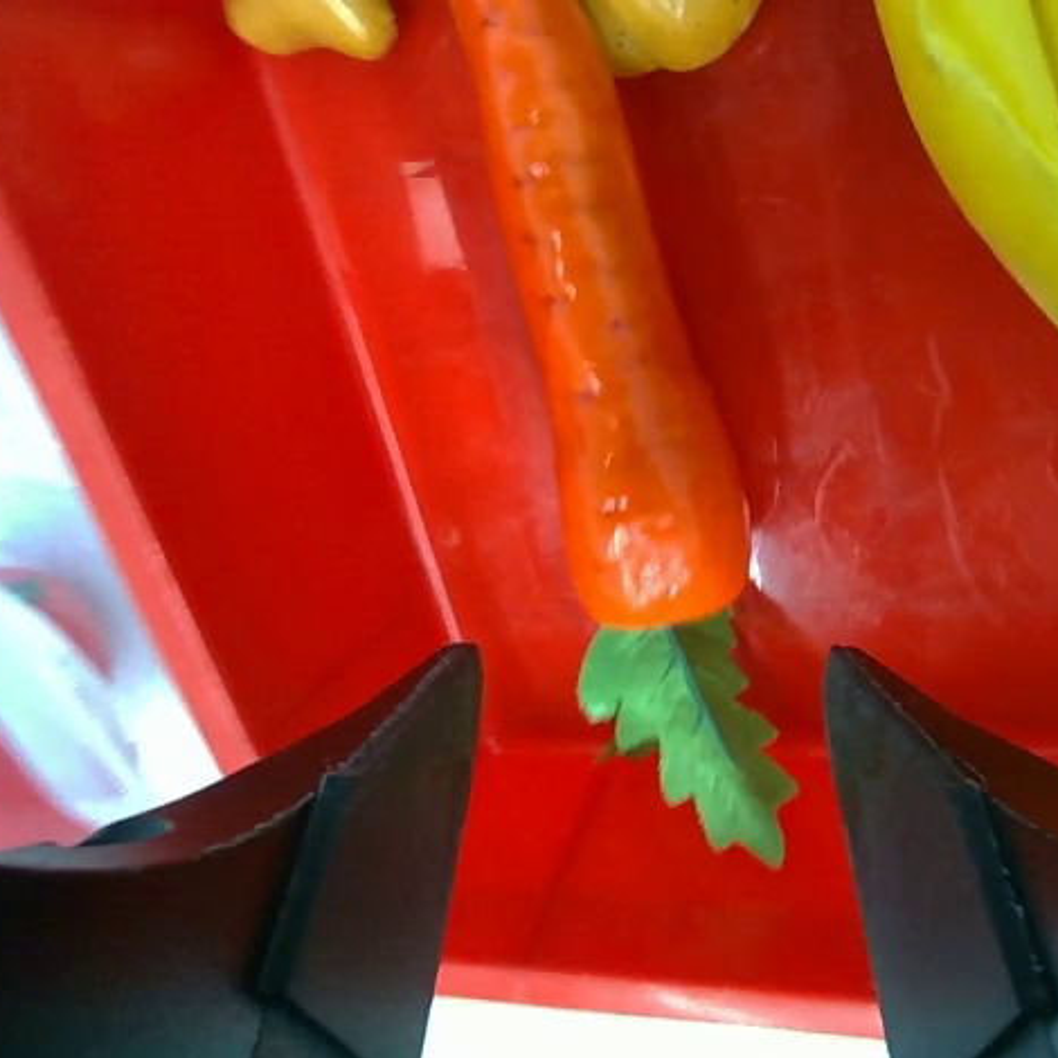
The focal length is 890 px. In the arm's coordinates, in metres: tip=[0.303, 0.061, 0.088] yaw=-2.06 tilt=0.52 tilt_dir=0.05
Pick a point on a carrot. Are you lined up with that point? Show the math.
Carrot: at (608, 338)
Where the gripper would land: (709, 560)
Offset right in the picture ≈ -0.021 m
Offset up in the picture ≈ 0.046 m
Picture right, in the arm's axes = (cos(yaw), sin(yaw)) = (cos(-2.06), sin(-2.06)) = (-0.470, -0.883)
Picture up, in the arm's axes = (-sin(yaw), cos(yaw)) = (0.883, -0.470)
Move = offset right · picture right + offset up · picture up = -0.021 · (-0.470, -0.883) + 0.046 · (0.883, -0.470) = (0.050, -0.003) m
New position = tip + move = (0.303, 0.061) + (0.050, -0.003) = (0.353, 0.058) m
Length of the move = √(0.050² + (-0.003)²) = 0.050 m
Lined up (within 0.02 m)? 0.050 ≥ 0.02, so no
